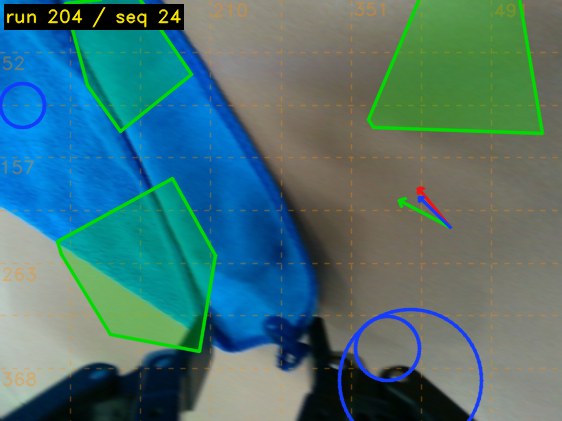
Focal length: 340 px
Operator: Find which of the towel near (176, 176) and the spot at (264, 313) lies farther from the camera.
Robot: the spot at (264, 313)
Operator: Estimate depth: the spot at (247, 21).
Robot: 10.5 centimetres
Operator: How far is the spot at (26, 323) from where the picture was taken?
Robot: 31.1 centimetres
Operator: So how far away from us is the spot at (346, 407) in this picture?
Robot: 8.9 centimetres
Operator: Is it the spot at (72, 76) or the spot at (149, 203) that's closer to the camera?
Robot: the spot at (72, 76)
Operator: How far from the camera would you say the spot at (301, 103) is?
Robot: 11.2 centimetres
